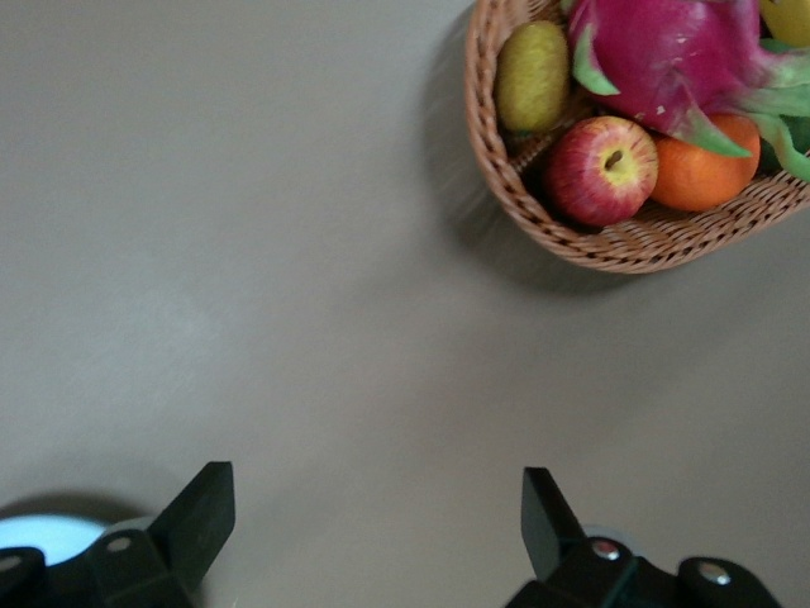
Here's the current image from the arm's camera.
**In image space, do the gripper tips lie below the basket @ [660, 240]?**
yep

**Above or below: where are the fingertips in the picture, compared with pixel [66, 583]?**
above

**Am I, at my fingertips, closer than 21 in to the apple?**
yep

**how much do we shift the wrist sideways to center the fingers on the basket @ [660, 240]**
7.4 in to the right

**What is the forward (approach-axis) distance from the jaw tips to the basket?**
approximately 7.5 in

